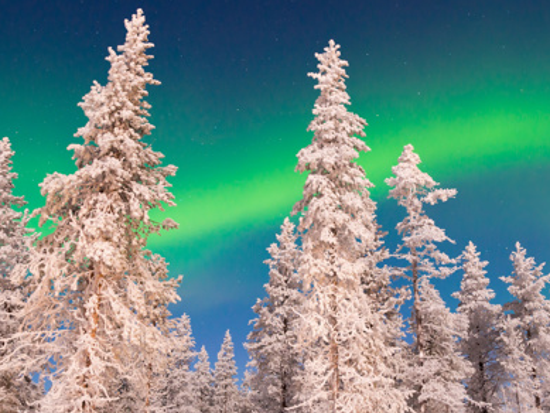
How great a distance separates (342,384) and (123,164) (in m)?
11.5

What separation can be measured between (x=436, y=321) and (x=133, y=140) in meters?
17.2

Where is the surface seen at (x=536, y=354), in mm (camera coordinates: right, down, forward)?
(18132, 10246, 30835)

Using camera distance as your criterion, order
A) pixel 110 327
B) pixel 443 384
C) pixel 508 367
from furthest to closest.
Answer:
pixel 508 367 → pixel 443 384 → pixel 110 327

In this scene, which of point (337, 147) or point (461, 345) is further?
point (461, 345)

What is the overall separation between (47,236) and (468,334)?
87.8ft

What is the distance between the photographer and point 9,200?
2757 cm

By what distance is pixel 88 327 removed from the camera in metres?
17.1

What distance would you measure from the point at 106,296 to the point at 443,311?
633 inches

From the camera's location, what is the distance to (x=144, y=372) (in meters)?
24.3

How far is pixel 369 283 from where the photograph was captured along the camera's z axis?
2302 centimetres

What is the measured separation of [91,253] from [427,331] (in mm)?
17188

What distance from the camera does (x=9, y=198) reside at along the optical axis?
2752cm

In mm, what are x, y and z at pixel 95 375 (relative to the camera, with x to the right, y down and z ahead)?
(-5542, 5411, 16383)

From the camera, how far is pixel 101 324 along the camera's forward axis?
17723 mm

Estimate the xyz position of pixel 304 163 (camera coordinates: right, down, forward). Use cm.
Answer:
(135, -174, 1984)

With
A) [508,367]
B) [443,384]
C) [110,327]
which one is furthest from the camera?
[508,367]

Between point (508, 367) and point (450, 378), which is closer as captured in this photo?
point (450, 378)

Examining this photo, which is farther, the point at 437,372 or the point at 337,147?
the point at 437,372

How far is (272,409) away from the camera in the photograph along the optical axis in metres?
34.7

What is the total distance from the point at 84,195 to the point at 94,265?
103 inches

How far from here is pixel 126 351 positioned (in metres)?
18.1

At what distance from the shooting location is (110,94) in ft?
61.8
